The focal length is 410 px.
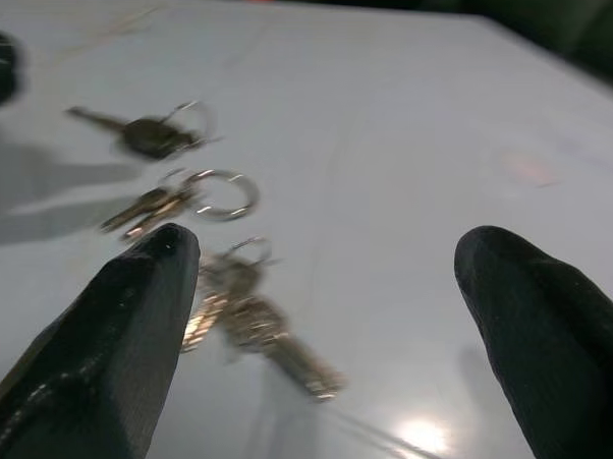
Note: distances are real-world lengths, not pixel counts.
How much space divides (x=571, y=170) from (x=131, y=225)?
36.0cm

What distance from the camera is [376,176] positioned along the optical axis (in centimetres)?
28.2

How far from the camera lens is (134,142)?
24.3 centimetres

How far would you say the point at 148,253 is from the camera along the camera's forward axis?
8.1cm

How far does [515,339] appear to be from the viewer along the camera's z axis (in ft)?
0.257

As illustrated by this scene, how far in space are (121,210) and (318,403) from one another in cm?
13.5

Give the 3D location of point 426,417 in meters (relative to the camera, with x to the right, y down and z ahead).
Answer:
(0.048, 0.076, 0.167)

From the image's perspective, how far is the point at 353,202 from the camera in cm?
25.5

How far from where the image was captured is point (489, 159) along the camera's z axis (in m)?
0.340

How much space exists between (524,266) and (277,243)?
0.147m

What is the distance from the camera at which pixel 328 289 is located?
201 mm

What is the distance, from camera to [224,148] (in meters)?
0.262

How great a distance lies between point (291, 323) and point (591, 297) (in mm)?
130

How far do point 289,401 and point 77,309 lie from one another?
0.371 ft

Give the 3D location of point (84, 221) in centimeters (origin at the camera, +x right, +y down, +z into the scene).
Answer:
(-10.9, -0.4, 20.0)

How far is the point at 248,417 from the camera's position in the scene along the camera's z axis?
5.99 inches

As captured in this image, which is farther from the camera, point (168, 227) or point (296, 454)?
point (296, 454)

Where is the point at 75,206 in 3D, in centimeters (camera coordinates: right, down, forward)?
(-11.6, -1.2, 20.5)

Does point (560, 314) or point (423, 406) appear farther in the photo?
point (423, 406)

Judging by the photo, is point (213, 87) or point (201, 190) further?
point (213, 87)

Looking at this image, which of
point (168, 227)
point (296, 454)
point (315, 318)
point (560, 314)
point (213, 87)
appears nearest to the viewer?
point (560, 314)

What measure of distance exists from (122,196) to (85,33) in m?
0.213

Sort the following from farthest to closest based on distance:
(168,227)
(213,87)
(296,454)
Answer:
(213,87) → (296,454) → (168,227)
